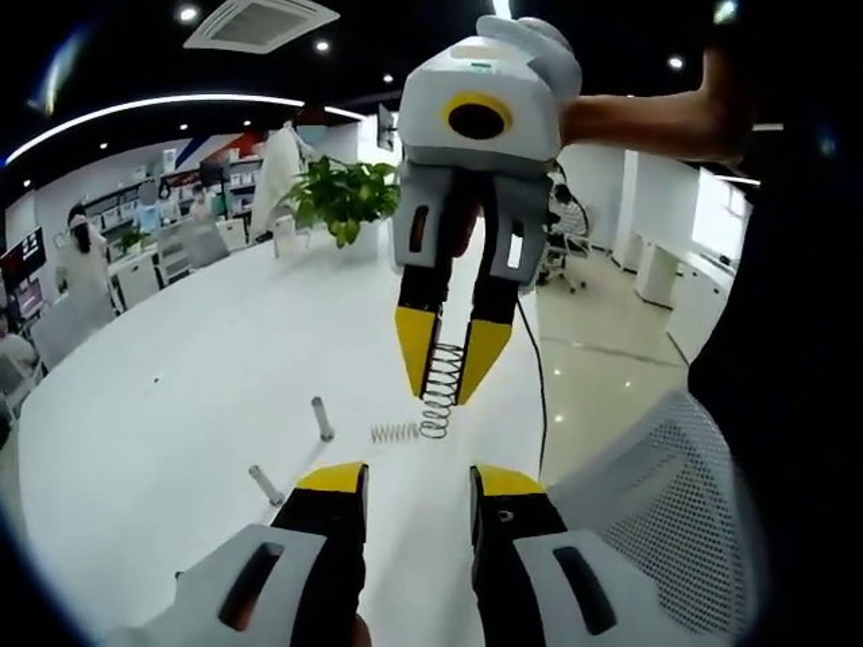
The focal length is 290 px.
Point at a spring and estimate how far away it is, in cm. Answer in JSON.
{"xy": [382, 432], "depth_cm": 30.1}
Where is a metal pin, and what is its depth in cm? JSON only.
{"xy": [256, 472], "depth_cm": 18.2}
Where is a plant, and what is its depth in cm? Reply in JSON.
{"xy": [340, 194], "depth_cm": 67.5}
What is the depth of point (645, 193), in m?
2.93
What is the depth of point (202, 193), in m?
2.90
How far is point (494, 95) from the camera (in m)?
0.08
